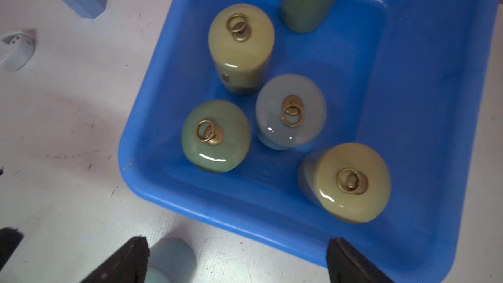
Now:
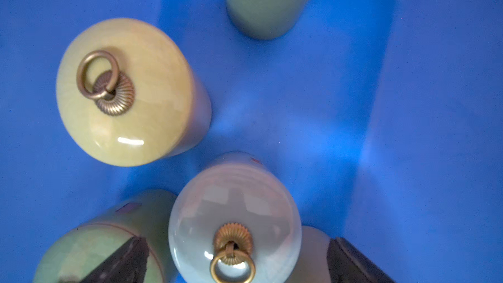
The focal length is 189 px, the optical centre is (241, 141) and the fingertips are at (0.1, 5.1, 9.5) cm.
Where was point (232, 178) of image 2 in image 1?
[293, 78]
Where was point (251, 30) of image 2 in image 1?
[293, 25]
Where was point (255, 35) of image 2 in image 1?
[296, 29]
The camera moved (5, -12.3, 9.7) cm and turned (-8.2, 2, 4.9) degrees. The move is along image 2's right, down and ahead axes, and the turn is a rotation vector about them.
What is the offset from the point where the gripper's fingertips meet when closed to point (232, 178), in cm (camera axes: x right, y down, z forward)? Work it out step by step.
In image 1: (293, 78)
Lens distortion: small, but non-square pixels can throw off triangulation
Depth by eye ≈ 10.9 cm
Right of the camera = (x - centre x) × depth / focal length = (232 - 241) × 10.9 / 189 = -0.5 cm
Down from the camera = (y - centre y) × depth / focal length = (178 - 141) × 10.9 / 189 = 2.1 cm
Offset = (right, down, depth) - fingertips = (-0.5, 2.1, 10.9) - (0.1, 5.1, 9.5) = (-0.6, -3.0, 1.4) cm
Is that point where the fingertips would close? no
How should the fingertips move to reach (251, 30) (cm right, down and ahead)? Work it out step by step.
In image 1: (293, 25)
Lens distortion: small, but non-square pixels can throw off triangulation
Depth by eye ≈ 18.3 cm
Right of the camera ≈ 1.0 cm
Down from the camera ≈ -10.0 cm
Offset = (right, down, depth) - fingertips = (1.0, -10.0, 18.3) - (0.1, 5.1, 9.5) = (0.9, -15.1, 8.8) cm
Is that point where the fingertips would close? no
